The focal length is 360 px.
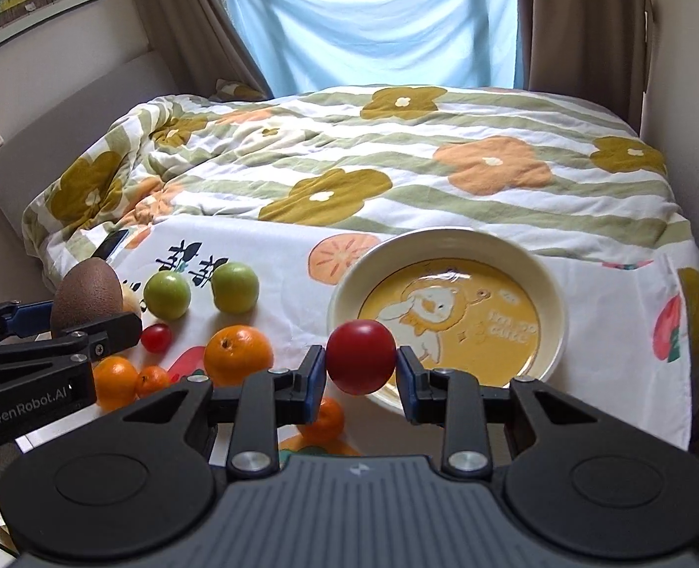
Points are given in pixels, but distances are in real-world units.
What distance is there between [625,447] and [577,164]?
2.957 ft

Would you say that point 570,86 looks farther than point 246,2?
No

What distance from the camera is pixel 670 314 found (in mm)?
238

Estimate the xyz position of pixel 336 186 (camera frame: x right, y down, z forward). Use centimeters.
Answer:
(-3.0, -22.2, 82.1)

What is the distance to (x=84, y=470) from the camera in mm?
46

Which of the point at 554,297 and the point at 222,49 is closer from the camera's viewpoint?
the point at 554,297

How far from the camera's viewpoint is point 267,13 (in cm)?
133.3

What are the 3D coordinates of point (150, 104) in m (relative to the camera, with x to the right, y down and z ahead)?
(-0.740, -0.653, 1.100)

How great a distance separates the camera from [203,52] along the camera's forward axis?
4.858ft

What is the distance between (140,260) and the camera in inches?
18.73

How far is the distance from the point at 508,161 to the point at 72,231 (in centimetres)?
126.0

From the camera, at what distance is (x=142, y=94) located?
133.1 centimetres

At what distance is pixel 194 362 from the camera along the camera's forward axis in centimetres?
33.9

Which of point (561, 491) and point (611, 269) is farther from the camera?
point (611, 269)

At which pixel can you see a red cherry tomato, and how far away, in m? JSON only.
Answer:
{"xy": [361, 356], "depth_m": 0.134}

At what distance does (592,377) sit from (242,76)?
186.1 cm

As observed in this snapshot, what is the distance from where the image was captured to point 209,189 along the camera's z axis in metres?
0.976

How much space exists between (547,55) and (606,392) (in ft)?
4.254
